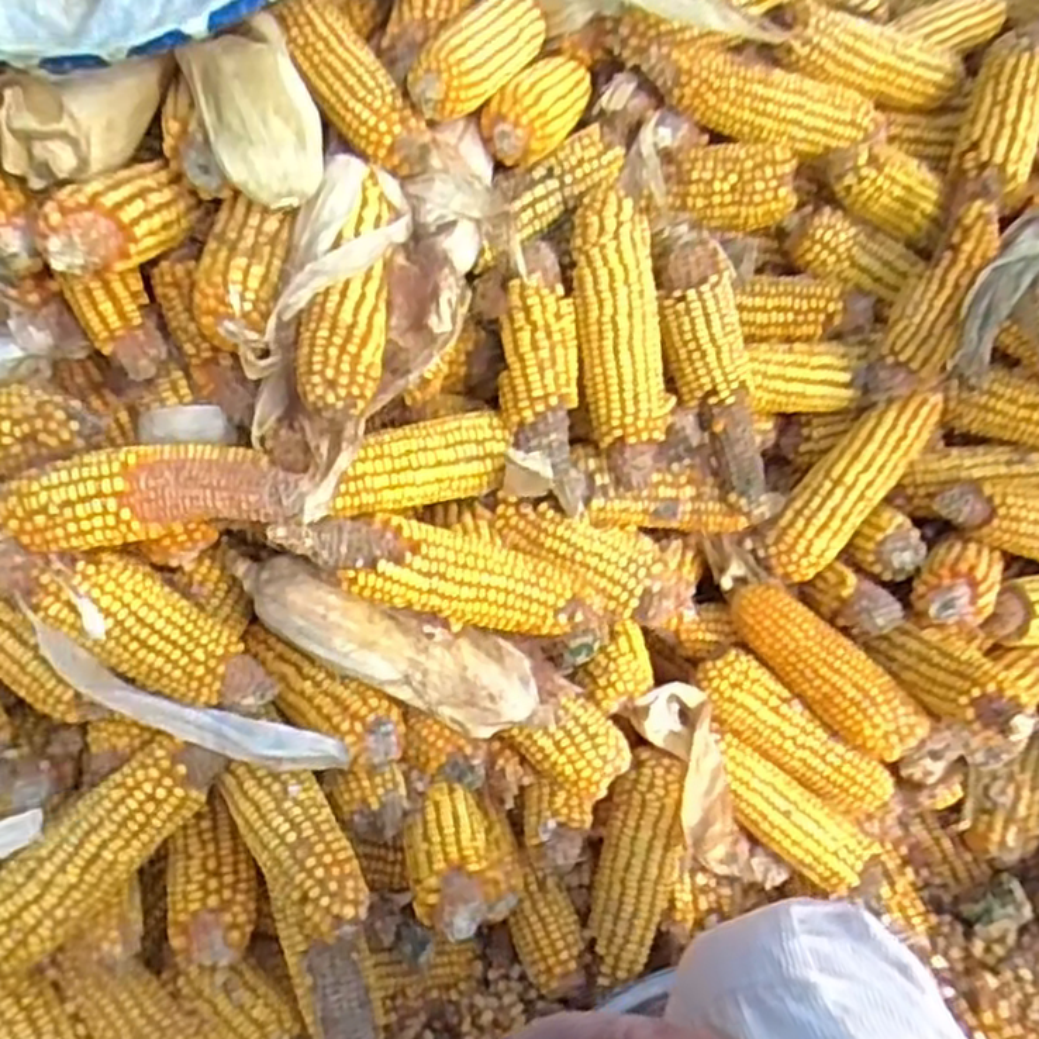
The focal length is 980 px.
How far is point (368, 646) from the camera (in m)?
0.566
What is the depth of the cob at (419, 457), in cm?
60.3
